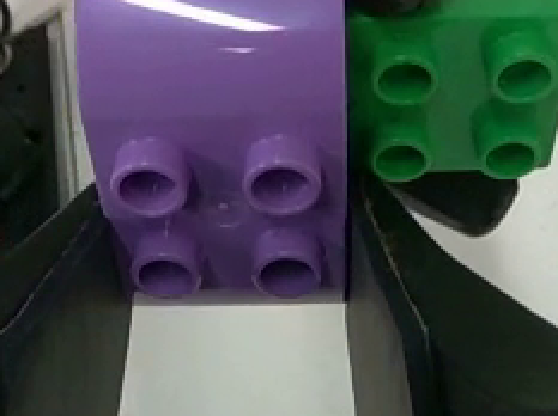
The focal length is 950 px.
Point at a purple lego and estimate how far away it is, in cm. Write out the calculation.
Position in the image: (211, 63)
Edges: (82, 112), (345, 106)
Size in pixels = √((345 − 82)² + (112 − 106)²) = 263 px
Physical size ≈ 3.2 cm
Distance = focal length × physical size ÷ size in pixels = 950 × 3.2 ÷ 263 = 11.6 cm
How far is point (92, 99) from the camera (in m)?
0.116
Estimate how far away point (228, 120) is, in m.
0.117
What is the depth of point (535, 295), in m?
0.338
